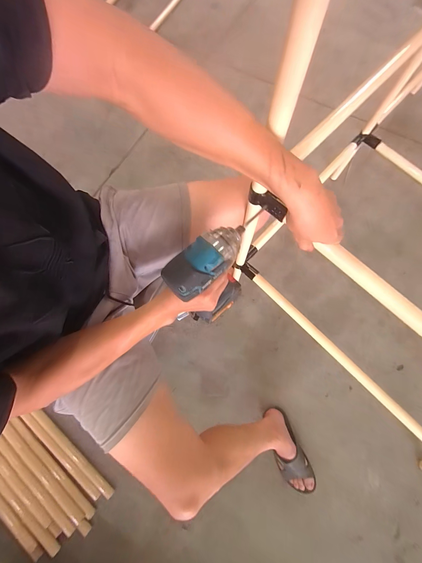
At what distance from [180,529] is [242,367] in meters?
0.511

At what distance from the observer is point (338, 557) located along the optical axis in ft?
2.516

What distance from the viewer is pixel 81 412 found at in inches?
16.66

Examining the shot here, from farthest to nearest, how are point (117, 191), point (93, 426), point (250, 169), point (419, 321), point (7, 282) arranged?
1. point (117, 191)
2. point (93, 426)
3. point (419, 321)
4. point (250, 169)
5. point (7, 282)

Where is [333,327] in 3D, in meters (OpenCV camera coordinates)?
(0.450, 0.169, 0.901)

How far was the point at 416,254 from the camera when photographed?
915 mm

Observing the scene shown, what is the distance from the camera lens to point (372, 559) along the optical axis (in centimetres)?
74.8

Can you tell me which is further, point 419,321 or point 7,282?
point 419,321

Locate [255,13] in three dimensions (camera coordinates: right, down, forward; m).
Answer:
(0.253, -1.529, 1.397)

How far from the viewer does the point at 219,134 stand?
260 mm

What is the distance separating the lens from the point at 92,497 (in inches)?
30.27

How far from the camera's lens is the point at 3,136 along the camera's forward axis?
0.215m

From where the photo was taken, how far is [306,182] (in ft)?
0.931

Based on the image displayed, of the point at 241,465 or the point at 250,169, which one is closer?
the point at 250,169

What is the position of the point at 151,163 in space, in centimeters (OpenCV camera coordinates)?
(-26.9, -53.5, 110.7)

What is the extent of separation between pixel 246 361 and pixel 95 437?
57.3 centimetres

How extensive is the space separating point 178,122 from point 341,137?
1.179 meters

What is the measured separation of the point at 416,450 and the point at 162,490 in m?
0.859

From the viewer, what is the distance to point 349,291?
99.6 centimetres

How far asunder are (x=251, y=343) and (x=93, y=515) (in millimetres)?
724

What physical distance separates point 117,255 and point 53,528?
87.8 centimetres

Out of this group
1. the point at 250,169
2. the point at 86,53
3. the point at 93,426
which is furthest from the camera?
the point at 93,426

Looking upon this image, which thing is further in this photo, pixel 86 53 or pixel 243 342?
pixel 243 342
